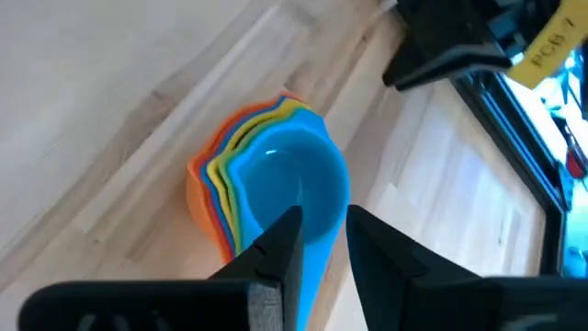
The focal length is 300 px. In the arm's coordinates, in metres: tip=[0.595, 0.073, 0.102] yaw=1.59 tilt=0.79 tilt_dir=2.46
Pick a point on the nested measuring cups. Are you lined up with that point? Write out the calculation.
Nested measuring cups: pixel (271, 188)
Spot straight below the gripper: (231, 223)
Error right in the picture ≈ 0.000 m
Error up in the picture ≈ 0.016 m
Picture right, in the arm's axes = (cos(yaw), sin(yaw)) = (cos(1.59), sin(1.59)) = (-0.019, 1.000)
Picture up, in the arm's axes = (-sin(yaw), cos(yaw)) = (-1.000, -0.019)
Move = error right × picture right + error up × picture up = 0.000 × (-0.019, 1.000) + 0.016 × (-1.000, -0.019) = (-0.016, 0.000) m
New position = tip + move = (0.595, 0.073) + (-0.016, 0.000) = (0.579, 0.073) m
Distance to move = √((-0.016)² + 0.000²) = 0.016 m
Lined up (within 0.02 m)? 0.016 < 0.02, so yes
